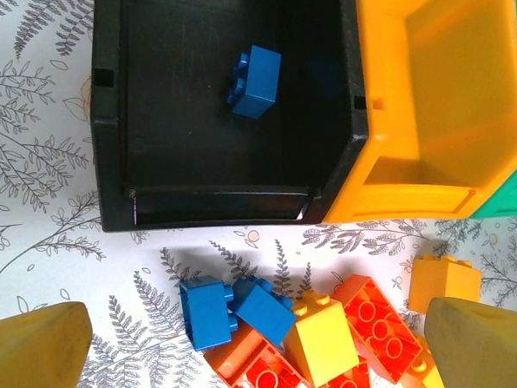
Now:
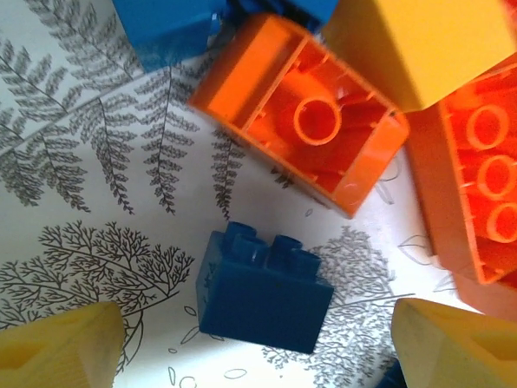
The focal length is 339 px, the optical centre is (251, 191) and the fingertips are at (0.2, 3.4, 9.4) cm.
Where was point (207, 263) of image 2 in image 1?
out of view
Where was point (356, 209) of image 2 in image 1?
out of view
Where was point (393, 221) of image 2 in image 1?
out of view
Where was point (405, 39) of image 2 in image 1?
[310, 356]
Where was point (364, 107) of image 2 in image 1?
[290, 376]
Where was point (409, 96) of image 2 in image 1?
[310, 379]
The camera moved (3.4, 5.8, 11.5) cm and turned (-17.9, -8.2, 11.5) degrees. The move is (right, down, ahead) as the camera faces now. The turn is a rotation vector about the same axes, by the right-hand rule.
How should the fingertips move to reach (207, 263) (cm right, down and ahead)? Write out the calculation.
Same point in image 1: out of view, so can't triangulate
Depth ~ 10.1 cm
Right of the camera = (x - centre x) * depth / focal length = (207 - 251) * 10.1 / 339 = -1.3 cm
Down from the camera = (y - centre y) * depth / focal length = (263 - 191) * 10.1 / 339 = 2.1 cm
Offset = (right, down, depth) - fingertips = (-1.3, 2.1, 10.1) - (0.2, 3.4, 9.4) = (-1.5, -1.3, 0.7) cm
Would closing now pinch that exact spot? maybe
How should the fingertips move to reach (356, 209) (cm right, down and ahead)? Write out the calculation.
Same point in image 1: out of view, so can't triangulate
Depth ~ 10.1 cm
Right of the camera = (x - centre x) * depth / focal length = (356 - 251) * 10.1 / 339 = 3.1 cm
Down from the camera = (y - centre y) * depth / focal length = (209 - 191) * 10.1 / 339 = 0.5 cm
Offset = (right, down, depth) - fingertips = (3.1, 0.5, 10.1) - (0.2, 3.4, 9.4) = (2.9, -2.9, 0.7) cm
Would closing now pinch that exact spot? no
